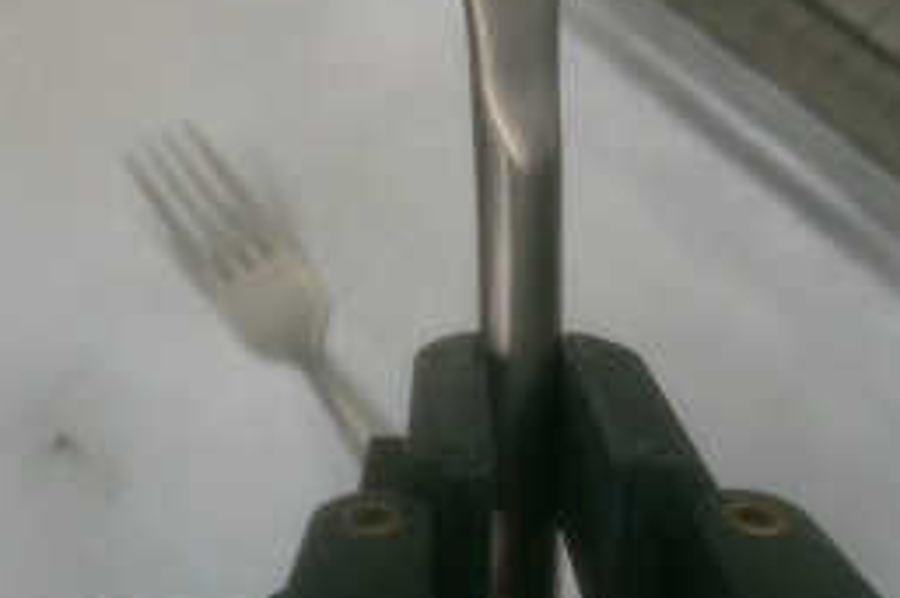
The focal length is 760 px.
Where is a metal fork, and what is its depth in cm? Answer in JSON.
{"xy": [229, 246], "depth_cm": 20.1}
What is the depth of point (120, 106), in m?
0.217
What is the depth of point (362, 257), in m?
0.197
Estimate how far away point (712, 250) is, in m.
0.188
